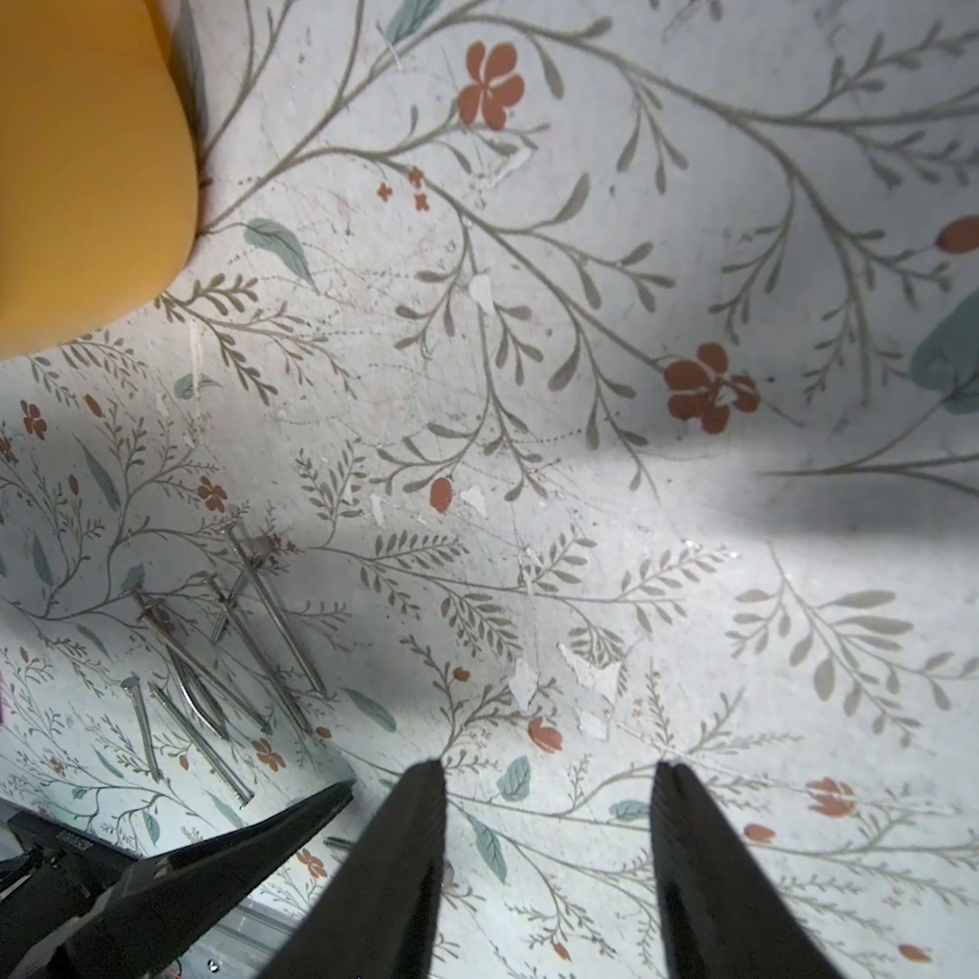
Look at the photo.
Tell me which way, left or right, the TCP should go for the nails at (200, 645). Tell me briefly.
Measured against the claw, the nails at (200, 645) lie left.

How much farther forward along the approach axis is the storage box at (6, 170) than the fingertips? Answer in a sentence.
Ignoring sideways offset, the storage box at (6, 170) is ahead of the fingertips along the gripper's pointing direction by 0.060 metres.

The storage box at (6, 170) - right of the hand or not? Yes or no?
no

